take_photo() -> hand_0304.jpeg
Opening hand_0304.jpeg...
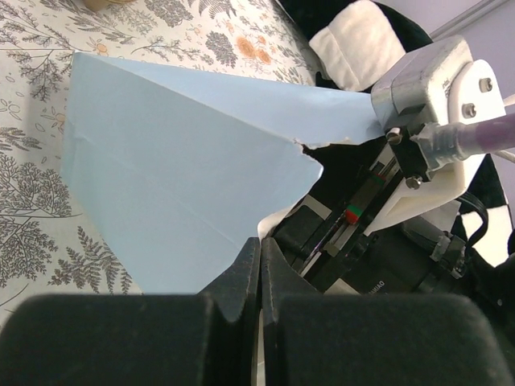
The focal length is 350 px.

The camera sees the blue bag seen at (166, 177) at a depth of 7.8 in.
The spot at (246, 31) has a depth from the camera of 23.4 in.
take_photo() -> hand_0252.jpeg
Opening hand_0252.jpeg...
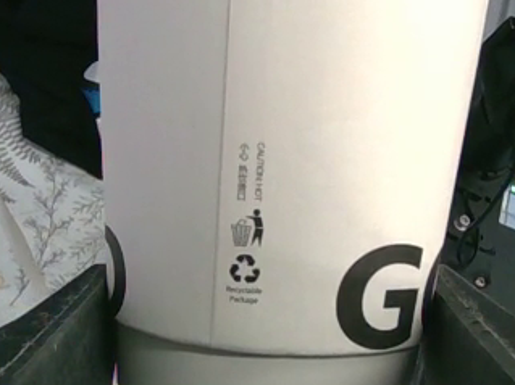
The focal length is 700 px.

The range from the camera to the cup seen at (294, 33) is 4.1 in.
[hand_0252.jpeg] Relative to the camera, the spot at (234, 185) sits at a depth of 4.3 in.
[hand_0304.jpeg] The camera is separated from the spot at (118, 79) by 8.8 in.
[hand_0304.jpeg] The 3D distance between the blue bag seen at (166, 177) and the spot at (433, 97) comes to 5.5 in.
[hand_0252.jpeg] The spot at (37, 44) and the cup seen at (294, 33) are 19.1 in apart.
